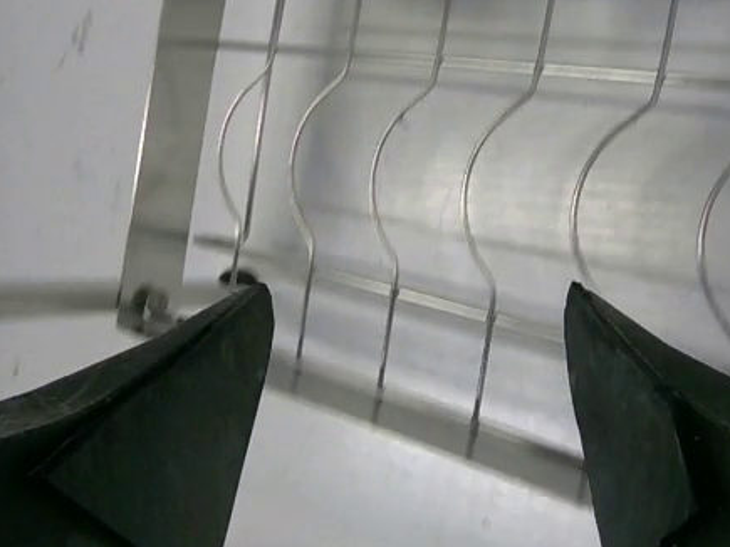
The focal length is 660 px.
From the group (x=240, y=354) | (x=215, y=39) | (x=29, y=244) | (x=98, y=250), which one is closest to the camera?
(x=240, y=354)

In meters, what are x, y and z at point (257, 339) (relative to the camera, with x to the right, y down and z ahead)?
(-0.022, 0.014, 0.144)

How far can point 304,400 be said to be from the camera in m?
0.311

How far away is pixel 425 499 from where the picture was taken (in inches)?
11.21

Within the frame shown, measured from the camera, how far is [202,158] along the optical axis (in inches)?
14.04

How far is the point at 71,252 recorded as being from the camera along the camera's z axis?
16.62 inches

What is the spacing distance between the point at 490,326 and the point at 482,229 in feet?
0.131

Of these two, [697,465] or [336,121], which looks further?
[336,121]

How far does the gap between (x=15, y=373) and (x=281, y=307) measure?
0.225 metres

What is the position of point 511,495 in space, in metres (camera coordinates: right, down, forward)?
(0.058, 0.088, 0.263)

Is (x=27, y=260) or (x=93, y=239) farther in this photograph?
(x=27, y=260)

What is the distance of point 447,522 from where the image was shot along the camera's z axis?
0.915 feet

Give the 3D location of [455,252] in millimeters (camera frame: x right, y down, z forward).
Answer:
(38, -9, 276)

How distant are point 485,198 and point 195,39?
139 millimetres

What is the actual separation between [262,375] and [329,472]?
17.9 cm

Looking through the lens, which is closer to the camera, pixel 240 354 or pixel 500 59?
pixel 240 354

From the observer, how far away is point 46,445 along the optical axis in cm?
7.1

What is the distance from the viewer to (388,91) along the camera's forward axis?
0.293m

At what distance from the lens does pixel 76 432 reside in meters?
0.077

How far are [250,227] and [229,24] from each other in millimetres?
108

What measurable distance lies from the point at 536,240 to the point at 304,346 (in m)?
0.125

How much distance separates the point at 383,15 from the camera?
0.966 feet

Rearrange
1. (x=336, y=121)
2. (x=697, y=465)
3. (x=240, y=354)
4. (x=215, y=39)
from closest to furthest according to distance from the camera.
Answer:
(x=697, y=465)
(x=240, y=354)
(x=215, y=39)
(x=336, y=121)
